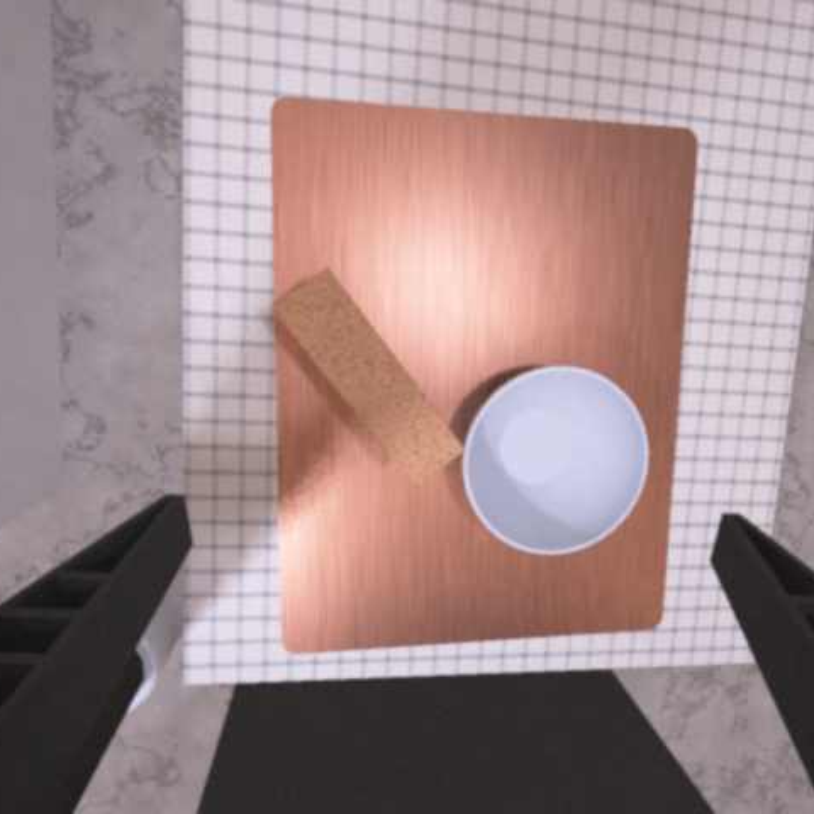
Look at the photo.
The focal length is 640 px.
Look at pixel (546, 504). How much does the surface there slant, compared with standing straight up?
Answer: 49°.
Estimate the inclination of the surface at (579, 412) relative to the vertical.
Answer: 51°.
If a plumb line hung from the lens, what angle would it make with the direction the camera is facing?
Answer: 10°.
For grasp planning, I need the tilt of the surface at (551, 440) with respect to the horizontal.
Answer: 0°.
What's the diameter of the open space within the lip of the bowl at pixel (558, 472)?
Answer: 15.4 cm.
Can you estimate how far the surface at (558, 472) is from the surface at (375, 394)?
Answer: 23.0 cm.
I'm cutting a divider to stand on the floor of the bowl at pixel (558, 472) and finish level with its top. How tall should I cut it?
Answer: 6.3 cm.
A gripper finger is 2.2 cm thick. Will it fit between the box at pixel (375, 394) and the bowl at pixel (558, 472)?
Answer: No.
